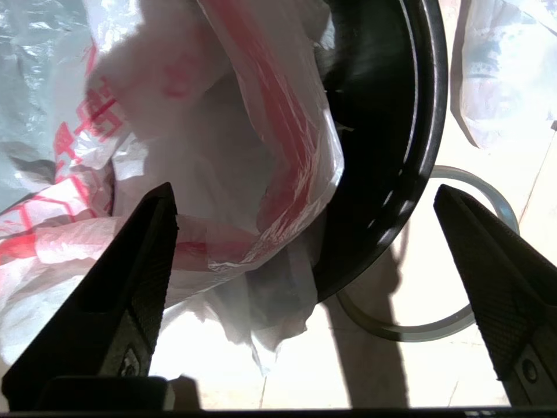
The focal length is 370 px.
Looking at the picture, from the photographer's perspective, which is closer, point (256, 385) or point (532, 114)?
point (532, 114)

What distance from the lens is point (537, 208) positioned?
1.532 ft

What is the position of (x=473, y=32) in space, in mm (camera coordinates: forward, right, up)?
(375, 200, 181)

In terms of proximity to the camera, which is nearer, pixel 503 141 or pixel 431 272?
pixel 503 141

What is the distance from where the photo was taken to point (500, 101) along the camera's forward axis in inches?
14.35

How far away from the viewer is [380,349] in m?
0.533

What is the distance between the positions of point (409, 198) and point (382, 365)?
0.428 meters

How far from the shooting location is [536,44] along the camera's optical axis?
0.344m

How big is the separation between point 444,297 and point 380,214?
1.191 ft

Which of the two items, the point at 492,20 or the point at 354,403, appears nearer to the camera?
the point at 492,20

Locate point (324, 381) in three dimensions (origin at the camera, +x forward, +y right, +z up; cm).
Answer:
(55.0, 6.9, -25.7)

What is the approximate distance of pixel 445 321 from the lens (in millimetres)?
518

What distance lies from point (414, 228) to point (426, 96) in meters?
0.317

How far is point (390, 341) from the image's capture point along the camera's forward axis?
52.8 cm

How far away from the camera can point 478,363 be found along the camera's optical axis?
0.544m

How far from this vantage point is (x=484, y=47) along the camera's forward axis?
1.191ft

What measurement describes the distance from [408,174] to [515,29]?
25.9cm

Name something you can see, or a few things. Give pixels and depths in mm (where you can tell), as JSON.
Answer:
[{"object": "new bag", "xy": [232, 146]}, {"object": "bin", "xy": [389, 146], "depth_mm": 207}]
